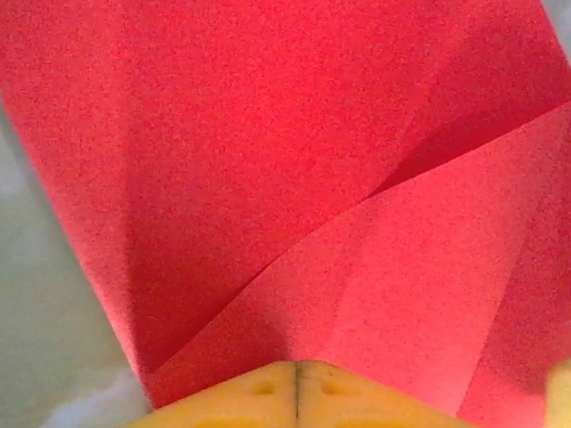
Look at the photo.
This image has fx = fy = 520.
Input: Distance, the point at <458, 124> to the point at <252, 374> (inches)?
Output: approx 2.6 inches
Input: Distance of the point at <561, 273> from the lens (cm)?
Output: Depth: 13.1 centimeters.
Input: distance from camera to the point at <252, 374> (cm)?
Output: It's about 8.5 centimeters away.
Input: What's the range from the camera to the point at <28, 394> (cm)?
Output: Looks like 6.9 centimeters.
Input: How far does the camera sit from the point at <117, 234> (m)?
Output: 0.071 meters or so.
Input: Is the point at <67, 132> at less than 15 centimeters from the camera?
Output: Yep
